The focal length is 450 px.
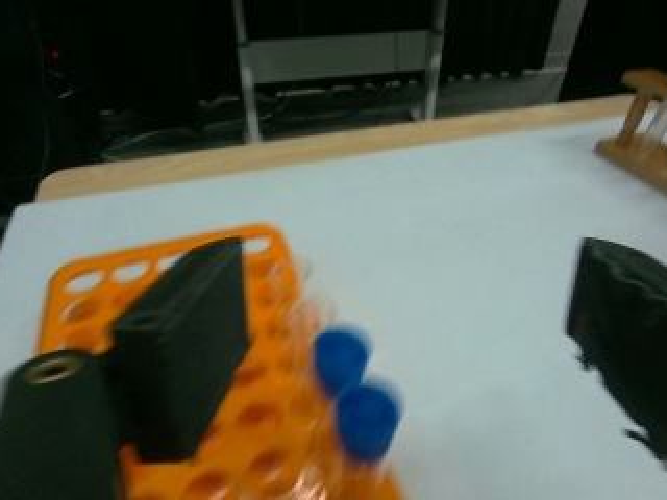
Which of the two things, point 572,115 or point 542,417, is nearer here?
point 542,417

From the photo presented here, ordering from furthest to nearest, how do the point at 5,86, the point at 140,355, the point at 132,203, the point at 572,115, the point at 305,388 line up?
the point at 5,86 > the point at 572,115 > the point at 132,203 > the point at 305,388 > the point at 140,355

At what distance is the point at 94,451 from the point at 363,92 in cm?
238.6

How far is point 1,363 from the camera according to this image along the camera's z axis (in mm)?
264

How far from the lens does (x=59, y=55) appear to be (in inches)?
68.31

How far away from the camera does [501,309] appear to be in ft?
0.955

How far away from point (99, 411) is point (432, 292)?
264mm

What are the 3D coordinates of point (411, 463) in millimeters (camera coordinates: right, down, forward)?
(37, 102, 213)

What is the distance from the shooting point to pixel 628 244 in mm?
344

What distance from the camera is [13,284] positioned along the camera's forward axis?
1.031 ft

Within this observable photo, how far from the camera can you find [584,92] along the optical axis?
1.389 metres

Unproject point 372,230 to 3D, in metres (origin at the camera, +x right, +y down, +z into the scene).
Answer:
(0.031, -0.016, 0.360)

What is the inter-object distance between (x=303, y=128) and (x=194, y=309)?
6.438 ft

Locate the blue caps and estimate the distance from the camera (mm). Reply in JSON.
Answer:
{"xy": [355, 390], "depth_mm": 112}

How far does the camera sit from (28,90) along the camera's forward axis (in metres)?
1.205

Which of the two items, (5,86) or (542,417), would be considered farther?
(5,86)

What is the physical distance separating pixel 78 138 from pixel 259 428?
1.555 meters

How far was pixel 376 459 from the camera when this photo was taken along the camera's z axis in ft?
0.361
